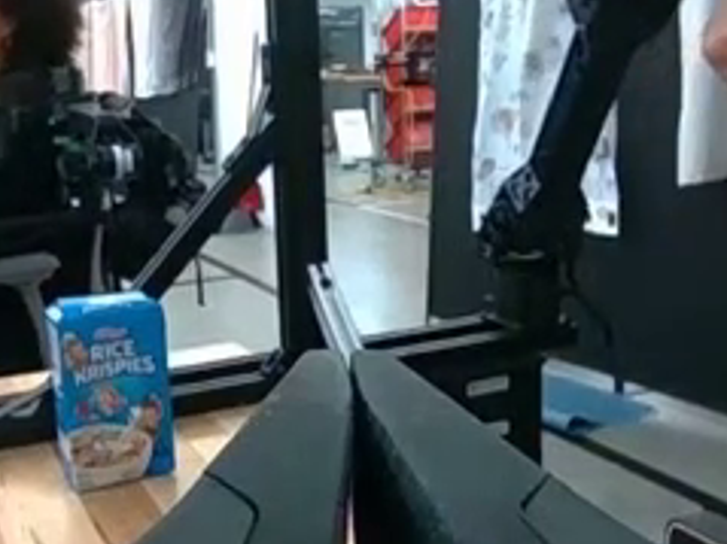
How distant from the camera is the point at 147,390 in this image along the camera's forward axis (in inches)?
26.23

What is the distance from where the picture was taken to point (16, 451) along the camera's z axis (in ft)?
2.400

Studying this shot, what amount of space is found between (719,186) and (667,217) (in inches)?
9.12

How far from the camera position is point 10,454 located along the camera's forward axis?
72.5cm

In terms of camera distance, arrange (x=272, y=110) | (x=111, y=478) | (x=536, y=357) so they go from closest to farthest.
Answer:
(x=111, y=478), (x=272, y=110), (x=536, y=357)

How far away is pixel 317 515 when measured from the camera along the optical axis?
69 millimetres

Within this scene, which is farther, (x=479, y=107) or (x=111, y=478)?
(x=479, y=107)

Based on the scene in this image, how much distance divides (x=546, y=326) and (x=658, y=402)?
237.3 cm

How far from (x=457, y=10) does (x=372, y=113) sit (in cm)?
141.4

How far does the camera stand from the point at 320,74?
80.1 cm

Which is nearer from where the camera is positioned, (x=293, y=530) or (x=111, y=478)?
(x=293, y=530)

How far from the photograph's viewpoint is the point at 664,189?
277.8cm

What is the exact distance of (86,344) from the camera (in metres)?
0.642

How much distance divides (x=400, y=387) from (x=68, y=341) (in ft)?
1.895

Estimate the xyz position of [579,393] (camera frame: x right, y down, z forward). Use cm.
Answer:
(67.0, 38.1, 321.0)

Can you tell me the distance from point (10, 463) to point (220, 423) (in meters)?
0.165

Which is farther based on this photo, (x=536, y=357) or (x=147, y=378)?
(x=536, y=357)

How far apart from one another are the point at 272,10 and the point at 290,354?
28.7 centimetres

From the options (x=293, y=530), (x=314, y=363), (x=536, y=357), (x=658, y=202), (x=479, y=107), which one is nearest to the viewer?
(x=293, y=530)

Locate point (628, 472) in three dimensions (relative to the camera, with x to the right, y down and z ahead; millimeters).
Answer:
(687, 526, 2697)

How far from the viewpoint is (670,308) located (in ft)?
9.188

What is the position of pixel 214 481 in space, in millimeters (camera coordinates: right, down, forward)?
(-11, 15, 72)

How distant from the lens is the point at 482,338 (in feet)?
3.029
